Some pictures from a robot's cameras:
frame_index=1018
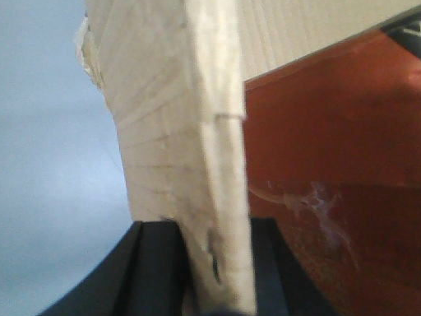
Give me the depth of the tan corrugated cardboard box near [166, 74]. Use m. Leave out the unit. 0.102
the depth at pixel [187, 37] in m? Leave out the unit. 0.084
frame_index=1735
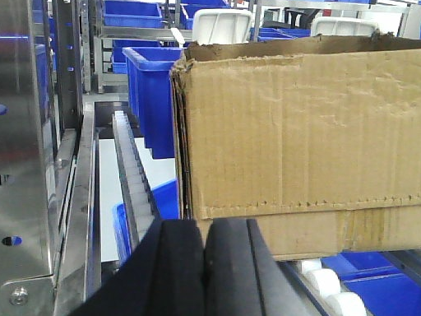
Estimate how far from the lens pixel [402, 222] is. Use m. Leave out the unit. 0.385
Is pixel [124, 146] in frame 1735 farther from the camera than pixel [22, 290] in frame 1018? no
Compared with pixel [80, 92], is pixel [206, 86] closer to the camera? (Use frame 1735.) yes
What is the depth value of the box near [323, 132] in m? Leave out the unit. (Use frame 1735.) 0.353
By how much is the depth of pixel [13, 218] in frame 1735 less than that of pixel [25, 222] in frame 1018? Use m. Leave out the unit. 0.883
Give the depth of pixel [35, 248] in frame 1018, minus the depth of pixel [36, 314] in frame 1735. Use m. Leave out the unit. 0.850
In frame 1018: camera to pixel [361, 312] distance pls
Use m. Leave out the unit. 0.187
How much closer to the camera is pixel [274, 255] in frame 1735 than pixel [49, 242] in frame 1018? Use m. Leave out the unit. 0.772
